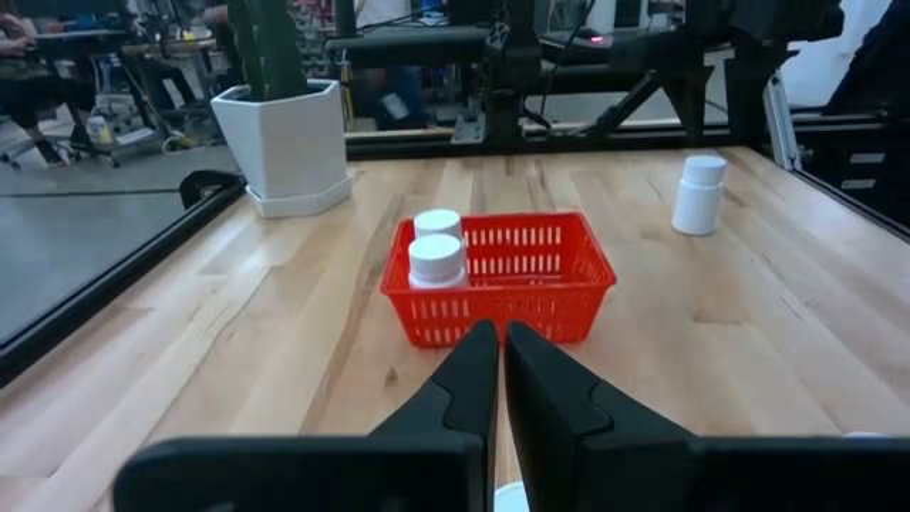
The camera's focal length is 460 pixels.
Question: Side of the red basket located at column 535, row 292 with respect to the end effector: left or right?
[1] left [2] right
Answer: 2

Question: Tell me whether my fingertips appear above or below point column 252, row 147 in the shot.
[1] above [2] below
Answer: 2

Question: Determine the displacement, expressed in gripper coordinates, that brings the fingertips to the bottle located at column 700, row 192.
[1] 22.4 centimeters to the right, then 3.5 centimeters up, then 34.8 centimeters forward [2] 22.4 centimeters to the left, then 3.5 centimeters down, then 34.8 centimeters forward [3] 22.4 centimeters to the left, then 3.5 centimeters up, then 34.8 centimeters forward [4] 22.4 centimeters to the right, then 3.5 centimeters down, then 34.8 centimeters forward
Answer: 4

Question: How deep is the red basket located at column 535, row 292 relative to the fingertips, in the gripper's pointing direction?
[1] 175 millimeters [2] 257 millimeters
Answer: 1

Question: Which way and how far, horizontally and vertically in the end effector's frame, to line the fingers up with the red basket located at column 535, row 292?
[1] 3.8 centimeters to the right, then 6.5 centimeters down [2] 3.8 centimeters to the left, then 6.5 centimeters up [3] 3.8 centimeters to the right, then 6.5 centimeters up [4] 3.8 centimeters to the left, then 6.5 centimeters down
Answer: 1

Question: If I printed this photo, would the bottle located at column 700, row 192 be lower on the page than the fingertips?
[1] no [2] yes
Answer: 1

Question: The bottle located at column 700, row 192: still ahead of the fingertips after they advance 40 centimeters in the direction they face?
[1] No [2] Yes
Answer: 1

